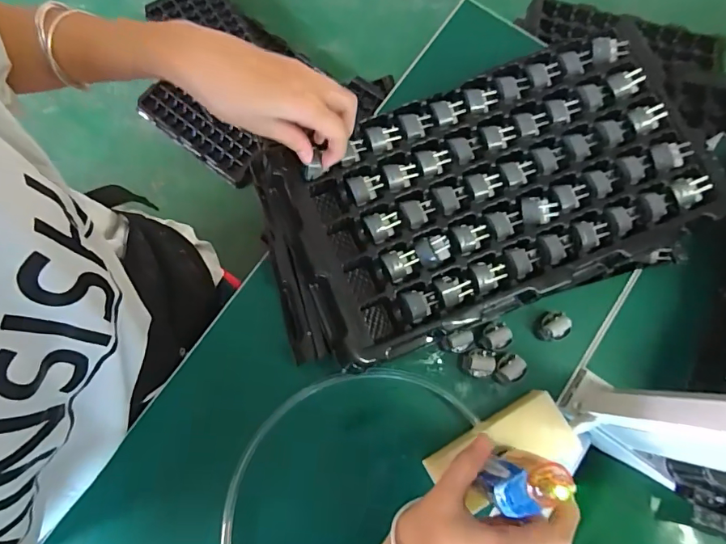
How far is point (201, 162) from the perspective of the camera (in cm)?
121.7

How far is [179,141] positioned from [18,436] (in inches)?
44.93

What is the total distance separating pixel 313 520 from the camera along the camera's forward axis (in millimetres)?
396

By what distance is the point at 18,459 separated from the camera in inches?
8.89

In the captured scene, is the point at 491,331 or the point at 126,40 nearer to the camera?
the point at 126,40

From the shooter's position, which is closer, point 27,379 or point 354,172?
point 27,379

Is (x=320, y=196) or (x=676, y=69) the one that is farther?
(x=676, y=69)

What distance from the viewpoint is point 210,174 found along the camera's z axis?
1.219 meters

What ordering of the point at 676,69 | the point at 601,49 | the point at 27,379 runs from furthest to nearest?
the point at 676,69
the point at 601,49
the point at 27,379

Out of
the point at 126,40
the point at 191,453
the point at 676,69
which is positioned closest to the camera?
the point at 126,40

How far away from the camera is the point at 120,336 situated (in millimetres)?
302

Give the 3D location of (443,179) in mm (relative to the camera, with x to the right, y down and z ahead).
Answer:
(68, -81, 415)

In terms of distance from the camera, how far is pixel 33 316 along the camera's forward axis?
0.231 metres

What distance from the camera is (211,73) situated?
30.5 centimetres

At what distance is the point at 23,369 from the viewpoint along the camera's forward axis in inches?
8.87

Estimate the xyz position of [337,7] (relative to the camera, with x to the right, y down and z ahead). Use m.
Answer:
(-0.086, -0.825, 1.453)

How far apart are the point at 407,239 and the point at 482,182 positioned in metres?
0.090

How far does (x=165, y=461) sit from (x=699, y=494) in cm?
44.1

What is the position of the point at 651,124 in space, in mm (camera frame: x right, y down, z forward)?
(255, -132, 445)

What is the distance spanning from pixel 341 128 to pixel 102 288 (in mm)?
209

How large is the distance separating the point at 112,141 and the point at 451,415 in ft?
3.892

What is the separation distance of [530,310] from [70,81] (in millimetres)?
438

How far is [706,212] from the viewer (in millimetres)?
420
